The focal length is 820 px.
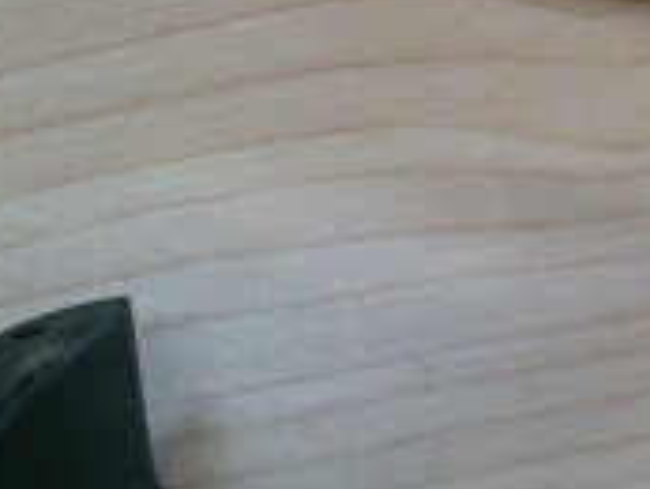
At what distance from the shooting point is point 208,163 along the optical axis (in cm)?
11.9

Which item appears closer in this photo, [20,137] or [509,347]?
[509,347]

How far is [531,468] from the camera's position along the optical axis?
0.093 m

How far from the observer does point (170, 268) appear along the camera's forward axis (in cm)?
11.2

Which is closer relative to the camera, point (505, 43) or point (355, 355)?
point (355, 355)

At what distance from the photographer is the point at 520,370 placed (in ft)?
0.323

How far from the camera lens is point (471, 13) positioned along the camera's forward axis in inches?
4.98

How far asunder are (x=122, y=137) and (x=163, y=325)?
31 millimetres

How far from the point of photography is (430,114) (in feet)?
0.388

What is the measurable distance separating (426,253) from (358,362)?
0.017 metres

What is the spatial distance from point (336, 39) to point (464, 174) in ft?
0.102

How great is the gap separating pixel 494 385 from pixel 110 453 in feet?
0.146

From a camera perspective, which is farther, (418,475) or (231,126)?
(231,126)

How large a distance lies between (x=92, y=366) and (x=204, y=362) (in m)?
0.026

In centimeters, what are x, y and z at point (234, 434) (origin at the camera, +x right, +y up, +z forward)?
(-1.0, -2.3, 10.0)

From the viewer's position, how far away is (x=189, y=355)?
0.106 meters

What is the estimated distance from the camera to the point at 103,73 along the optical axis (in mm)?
130

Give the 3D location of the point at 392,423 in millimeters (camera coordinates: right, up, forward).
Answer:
(8, -22, 98)

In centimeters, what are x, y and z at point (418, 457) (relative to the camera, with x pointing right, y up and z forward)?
(1.1, -2.5, 9.5)

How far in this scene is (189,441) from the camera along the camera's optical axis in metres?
0.101

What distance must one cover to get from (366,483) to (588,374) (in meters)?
0.030
